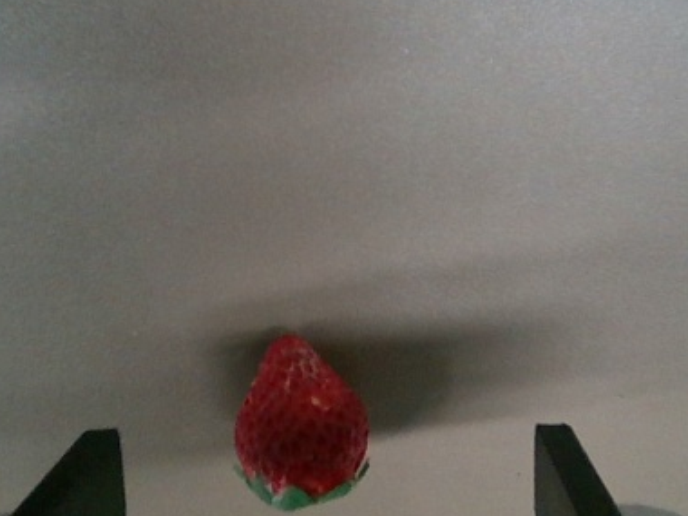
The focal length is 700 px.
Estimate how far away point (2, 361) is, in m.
0.167
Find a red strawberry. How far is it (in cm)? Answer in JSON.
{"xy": [301, 428], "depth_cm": 15.3}
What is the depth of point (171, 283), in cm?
16.3
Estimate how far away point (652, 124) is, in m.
0.157
